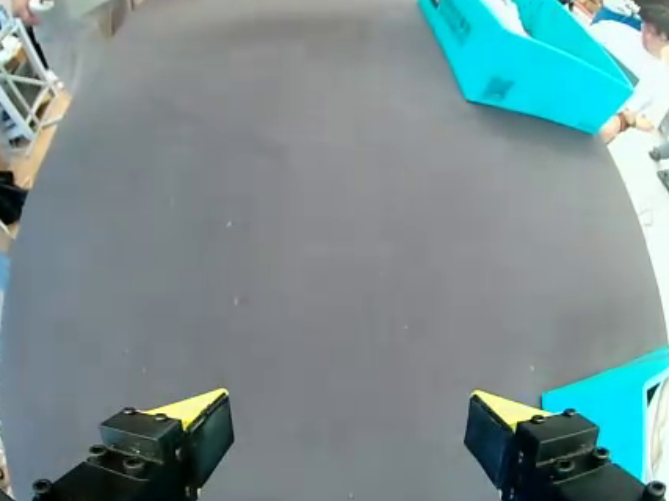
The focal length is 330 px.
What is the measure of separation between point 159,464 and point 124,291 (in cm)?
28.1

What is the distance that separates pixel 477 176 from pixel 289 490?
1.312 ft

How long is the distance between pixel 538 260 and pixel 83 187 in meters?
0.569

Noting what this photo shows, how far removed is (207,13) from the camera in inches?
19.28

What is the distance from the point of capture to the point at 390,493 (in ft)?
0.768

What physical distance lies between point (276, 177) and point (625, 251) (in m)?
0.521

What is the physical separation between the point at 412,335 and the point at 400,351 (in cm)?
1.9

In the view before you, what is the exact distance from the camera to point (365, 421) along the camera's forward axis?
0.854ft

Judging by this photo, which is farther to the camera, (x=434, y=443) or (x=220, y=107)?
(x=220, y=107)

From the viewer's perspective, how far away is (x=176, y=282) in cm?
29.3

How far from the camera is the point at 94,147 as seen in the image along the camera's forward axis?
1.147 feet

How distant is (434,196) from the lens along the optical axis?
0.355 m

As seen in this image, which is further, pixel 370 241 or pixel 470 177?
pixel 470 177

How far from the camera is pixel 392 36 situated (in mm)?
483

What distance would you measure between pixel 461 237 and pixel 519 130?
23.8cm

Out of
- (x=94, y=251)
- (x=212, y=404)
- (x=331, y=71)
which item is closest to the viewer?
(x=212, y=404)

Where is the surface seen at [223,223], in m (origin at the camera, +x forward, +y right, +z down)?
(0.321, -0.113, -0.029)

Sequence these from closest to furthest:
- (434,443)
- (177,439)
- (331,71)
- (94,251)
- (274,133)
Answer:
(177,439) < (434,443) < (94,251) < (274,133) < (331,71)

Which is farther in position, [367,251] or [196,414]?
[367,251]

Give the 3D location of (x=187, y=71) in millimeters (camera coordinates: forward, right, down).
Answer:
(413, -224, -276)

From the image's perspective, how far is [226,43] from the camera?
0.445m

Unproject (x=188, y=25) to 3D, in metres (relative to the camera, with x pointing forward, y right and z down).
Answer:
(0.469, -0.276, -0.426)

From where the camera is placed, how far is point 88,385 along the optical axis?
243 mm
